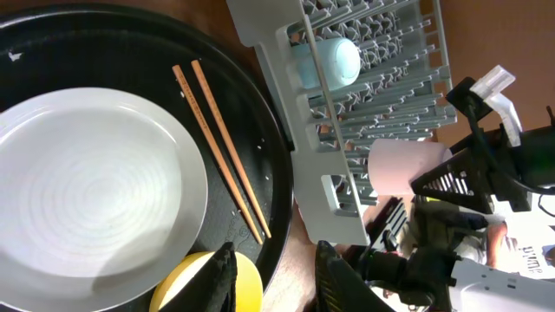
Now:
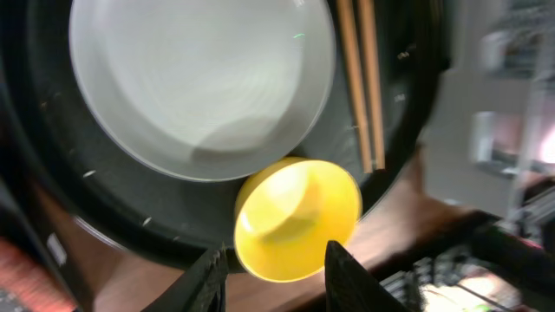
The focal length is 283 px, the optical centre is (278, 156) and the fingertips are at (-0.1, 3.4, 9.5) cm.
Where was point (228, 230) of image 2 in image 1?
out of view
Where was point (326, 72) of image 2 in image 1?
[202, 178]
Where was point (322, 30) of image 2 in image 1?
[192, 149]
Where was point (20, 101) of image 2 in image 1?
out of view
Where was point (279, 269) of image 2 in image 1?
out of view
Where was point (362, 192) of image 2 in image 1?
[260, 267]
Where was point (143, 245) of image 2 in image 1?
out of view
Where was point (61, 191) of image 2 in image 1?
out of view
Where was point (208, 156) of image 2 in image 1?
[110, 281]
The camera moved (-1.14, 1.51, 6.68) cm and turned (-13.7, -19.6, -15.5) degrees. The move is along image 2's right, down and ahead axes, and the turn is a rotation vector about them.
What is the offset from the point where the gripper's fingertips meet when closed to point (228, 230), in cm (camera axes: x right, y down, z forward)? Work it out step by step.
Match in image 1: out of view, so can't triangulate
Estimated depth ≈ 28.0 cm
Right of the camera = (x − centre x) × depth ÷ focal length = (228 − 278) × 28.0 ÷ 283 = -4.9 cm
Down from the camera = (y − centre y) × depth ÷ focal length = (230 − 156) × 28.0 ÷ 283 = 7.3 cm
From the fingertips = (right, down, depth) − fingertips = (-4.9, 7.3, 28.0) − (-0.1, 3.4, 9.5) = (-4.8, 3.9, 18.5) cm
Would the fingertips close on that exact spot? no
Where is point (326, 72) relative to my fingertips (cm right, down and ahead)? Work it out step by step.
Match in image 1: (202, 178)
Lens distortion: small
Corrected for the turn = (202, 178) rotated by (13.7, 19.6, 15.5) degrees = (306, 103)
Shift in y = 103 − 72 = 31 px
Pixels from centre = 103 − 156 = -53 px
Depth = (focal length × move down − pixels from centre × move ahead) ÷ shift = (283 × 1.51 − (-53) × 6.68) ÷ 31 = (427.33 − (-354.04)) ÷ 31 = 781.37 ÷ 31 = 25.2 cm
Right of the camera = (x − centre x) × depth ÷ focal length = (326 − 278) × 25.2 ÷ 283 = 4.3 cm
Down from the camera = (y − centre y) × depth ÷ focal length = (72 − 156) × 25.2 ÷ 283 = -7.5 cm
From the fingertips = (right, down, depth) − fingertips = (4.3, -7.5, 25.2) − (-0.1, 3.4, 9.5) = (4.4, -10.9, 15.7) cm
Would the fingertips close on that exact spot? no
